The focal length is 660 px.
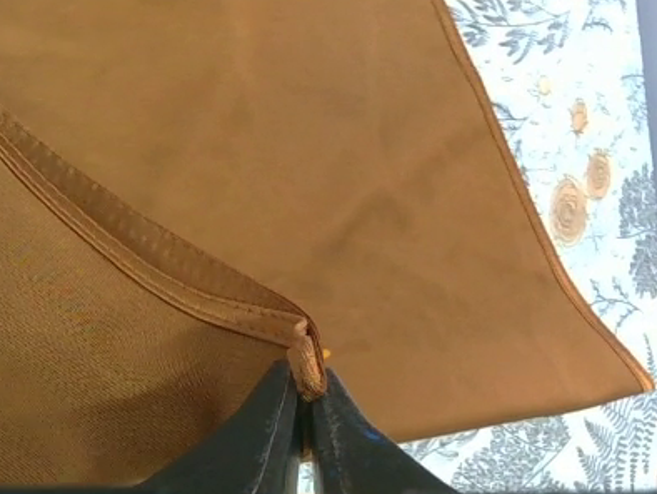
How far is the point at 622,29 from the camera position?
0.41 m

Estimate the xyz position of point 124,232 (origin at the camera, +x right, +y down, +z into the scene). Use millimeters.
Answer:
(-43, -3, 138)

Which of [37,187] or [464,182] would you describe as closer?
[37,187]

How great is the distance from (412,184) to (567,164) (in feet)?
0.44

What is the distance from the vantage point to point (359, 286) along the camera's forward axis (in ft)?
0.86

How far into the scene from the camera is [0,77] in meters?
0.18

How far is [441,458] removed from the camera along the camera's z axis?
30.1 cm

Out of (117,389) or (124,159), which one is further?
(124,159)

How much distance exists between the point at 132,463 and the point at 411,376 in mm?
163

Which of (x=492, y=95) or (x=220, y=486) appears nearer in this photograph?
(x=220, y=486)

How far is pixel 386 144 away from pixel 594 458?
253mm

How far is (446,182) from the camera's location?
299 millimetres

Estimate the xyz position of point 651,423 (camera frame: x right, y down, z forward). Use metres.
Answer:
(0.224, 0.122, 0.448)

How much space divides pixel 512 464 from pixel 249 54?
0.804ft

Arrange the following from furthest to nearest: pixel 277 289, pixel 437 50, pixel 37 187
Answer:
1. pixel 437 50
2. pixel 277 289
3. pixel 37 187

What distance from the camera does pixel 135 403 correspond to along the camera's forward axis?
0.14 metres

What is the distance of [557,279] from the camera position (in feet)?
1.18

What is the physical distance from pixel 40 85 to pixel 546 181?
263mm

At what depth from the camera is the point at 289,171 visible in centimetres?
24.0

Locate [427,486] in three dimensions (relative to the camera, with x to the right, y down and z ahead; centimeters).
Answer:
(1.2, 3.0, 8.0)

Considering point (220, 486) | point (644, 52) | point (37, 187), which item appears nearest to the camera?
point (220, 486)

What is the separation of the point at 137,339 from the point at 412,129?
7.07 inches

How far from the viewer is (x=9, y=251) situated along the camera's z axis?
12.5 cm
